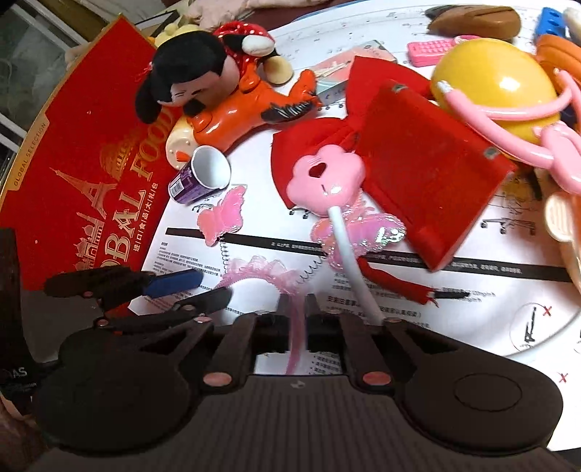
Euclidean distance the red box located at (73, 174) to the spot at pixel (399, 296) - 35.5 centimeters
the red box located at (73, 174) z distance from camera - 23.3 centimeters
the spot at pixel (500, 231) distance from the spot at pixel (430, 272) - 5.6 centimeters
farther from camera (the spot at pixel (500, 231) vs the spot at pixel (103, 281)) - the spot at pixel (103, 281)
